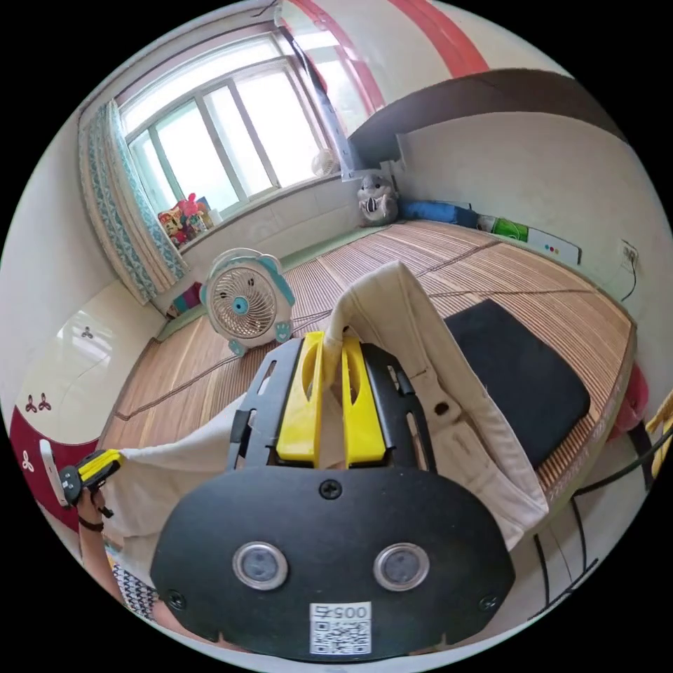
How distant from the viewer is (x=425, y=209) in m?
1.163

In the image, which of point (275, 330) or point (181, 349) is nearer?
point (275, 330)

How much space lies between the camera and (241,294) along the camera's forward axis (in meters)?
0.612

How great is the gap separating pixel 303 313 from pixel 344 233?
1.186 metres

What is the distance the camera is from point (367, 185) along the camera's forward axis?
1309mm

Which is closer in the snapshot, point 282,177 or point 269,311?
point 269,311

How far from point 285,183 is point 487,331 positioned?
2058 mm

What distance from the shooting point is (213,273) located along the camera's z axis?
586 mm

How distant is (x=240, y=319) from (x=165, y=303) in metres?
1.618

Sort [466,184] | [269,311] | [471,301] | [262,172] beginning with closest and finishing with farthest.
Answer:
[471,301] → [269,311] → [466,184] → [262,172]

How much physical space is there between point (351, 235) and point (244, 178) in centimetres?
123.1

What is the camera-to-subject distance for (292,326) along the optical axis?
69.8 centimetres

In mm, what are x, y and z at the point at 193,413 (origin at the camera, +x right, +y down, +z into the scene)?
(-526, 266, 568)

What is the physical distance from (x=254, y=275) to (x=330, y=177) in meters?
1.444

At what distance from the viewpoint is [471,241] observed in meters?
0.801

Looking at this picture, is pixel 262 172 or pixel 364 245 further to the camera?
pixel 262 172

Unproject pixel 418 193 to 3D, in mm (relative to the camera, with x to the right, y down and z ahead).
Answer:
(703, -1294, 1360)

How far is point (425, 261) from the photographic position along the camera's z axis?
79.3 cm

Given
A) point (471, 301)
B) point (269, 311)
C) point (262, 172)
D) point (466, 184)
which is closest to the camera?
point (471, 301)

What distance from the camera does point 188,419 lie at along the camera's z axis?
0.553 metres

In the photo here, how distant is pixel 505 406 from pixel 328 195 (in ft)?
6.108

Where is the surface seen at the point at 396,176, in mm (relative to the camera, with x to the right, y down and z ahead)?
(557, -1586, 1464)

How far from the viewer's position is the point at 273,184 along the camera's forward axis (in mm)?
1479
